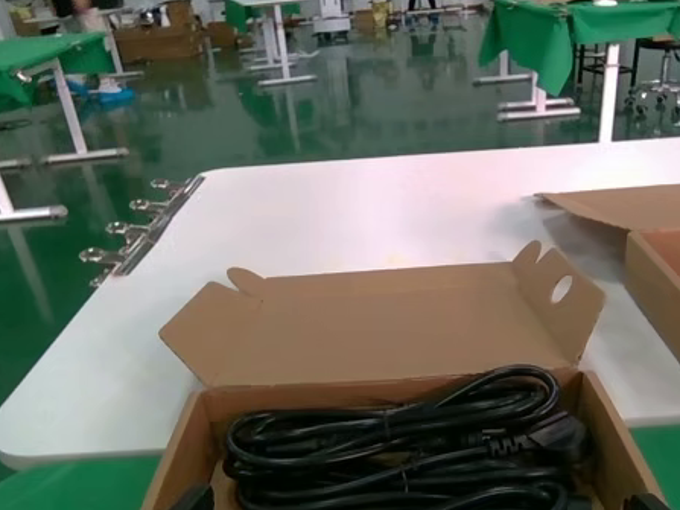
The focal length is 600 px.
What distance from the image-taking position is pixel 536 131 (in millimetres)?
3467

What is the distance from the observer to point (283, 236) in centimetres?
66.3

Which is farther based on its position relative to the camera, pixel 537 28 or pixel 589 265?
pixel 537 28

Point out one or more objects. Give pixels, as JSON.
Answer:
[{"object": "cords", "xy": [397, 466]}]

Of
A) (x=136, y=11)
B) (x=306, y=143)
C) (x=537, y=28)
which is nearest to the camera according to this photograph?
(x=537, y=28)

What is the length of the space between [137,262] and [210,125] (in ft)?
12.69

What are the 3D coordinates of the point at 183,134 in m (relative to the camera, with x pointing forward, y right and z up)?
(4.160, -1.049, 0.810)

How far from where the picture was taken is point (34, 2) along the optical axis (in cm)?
585.4

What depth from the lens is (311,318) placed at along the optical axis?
0.47 m

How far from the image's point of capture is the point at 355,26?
22.498ft

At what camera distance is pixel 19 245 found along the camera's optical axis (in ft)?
9.12

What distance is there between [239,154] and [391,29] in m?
3.99

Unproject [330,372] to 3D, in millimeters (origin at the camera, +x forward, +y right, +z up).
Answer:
(383, -5, -75)

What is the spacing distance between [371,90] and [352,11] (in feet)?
7.72

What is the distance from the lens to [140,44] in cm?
637.2

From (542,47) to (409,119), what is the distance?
1342 millimetres

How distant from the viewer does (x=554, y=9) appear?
255.2 centimetres

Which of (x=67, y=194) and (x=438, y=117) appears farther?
(x=438, y=117)
